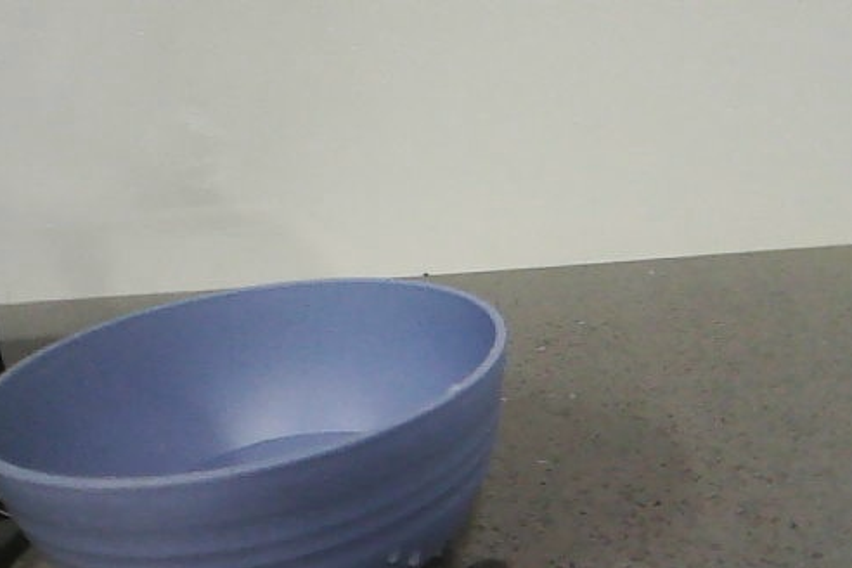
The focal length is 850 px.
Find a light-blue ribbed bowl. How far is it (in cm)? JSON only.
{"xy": [210, 506], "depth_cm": 18.0}
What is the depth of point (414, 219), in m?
0.560
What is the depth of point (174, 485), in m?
0.177
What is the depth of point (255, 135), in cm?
54.3
